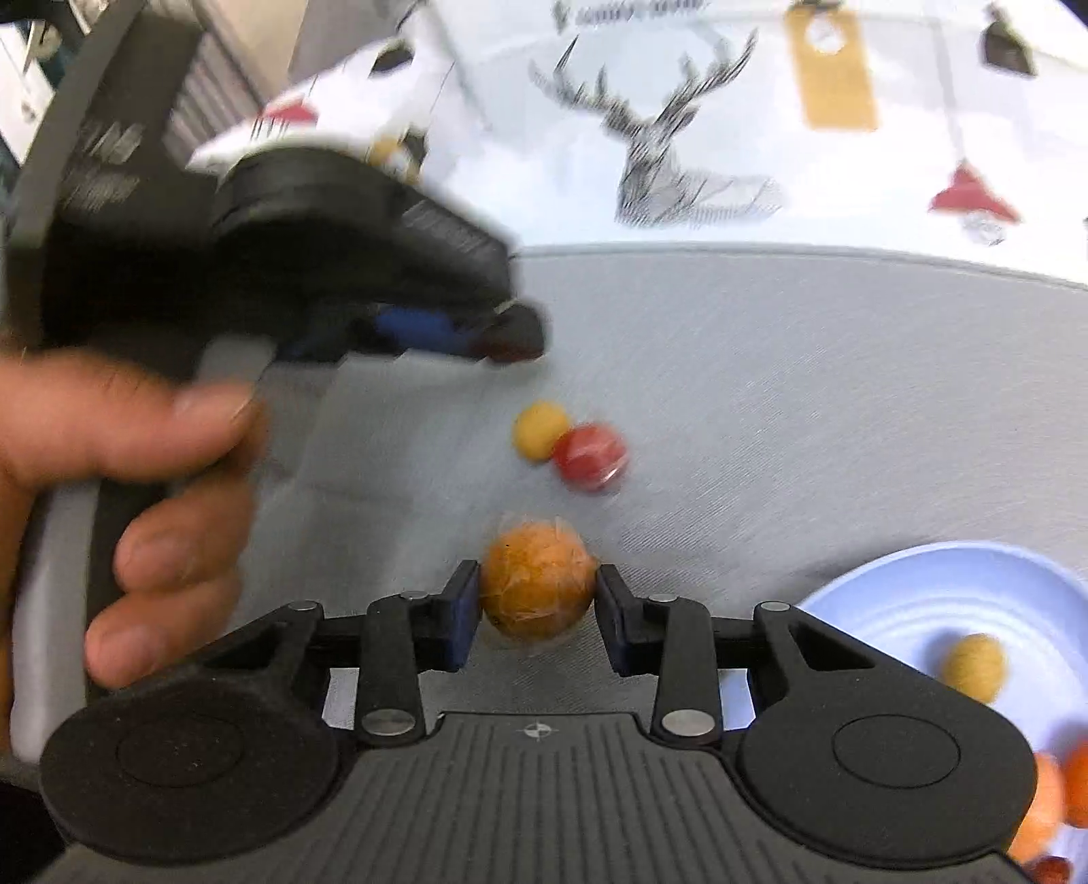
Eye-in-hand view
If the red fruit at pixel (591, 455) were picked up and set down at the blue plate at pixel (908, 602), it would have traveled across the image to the right.
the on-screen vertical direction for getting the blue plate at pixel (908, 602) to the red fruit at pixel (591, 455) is up
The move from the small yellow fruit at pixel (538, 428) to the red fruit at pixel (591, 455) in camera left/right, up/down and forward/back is 22 mm right, 13 mm down and 22 mm back.
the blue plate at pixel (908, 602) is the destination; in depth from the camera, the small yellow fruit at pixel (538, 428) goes closer
